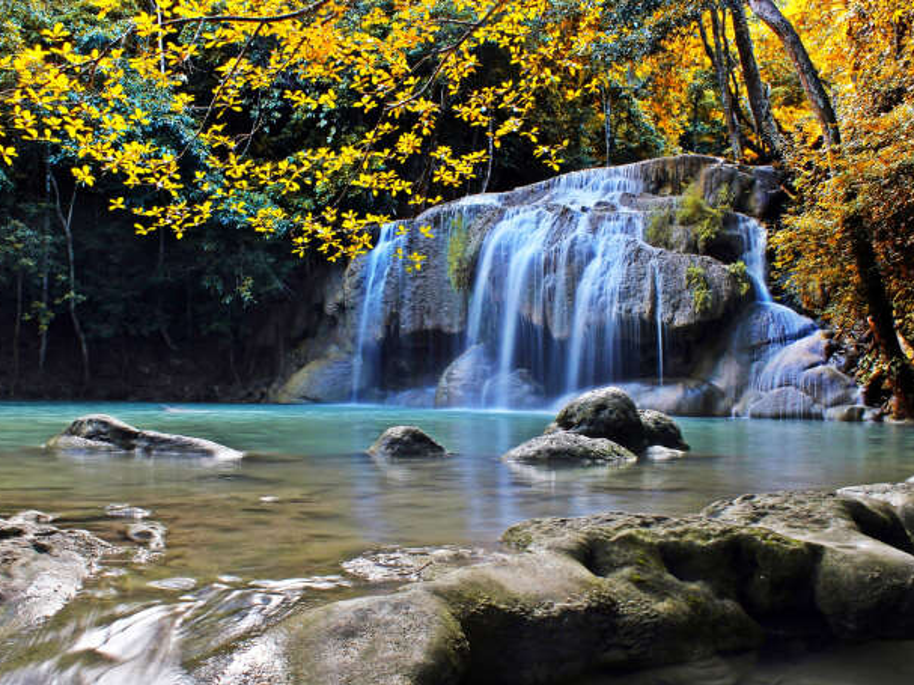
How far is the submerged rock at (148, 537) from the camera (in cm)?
312.1
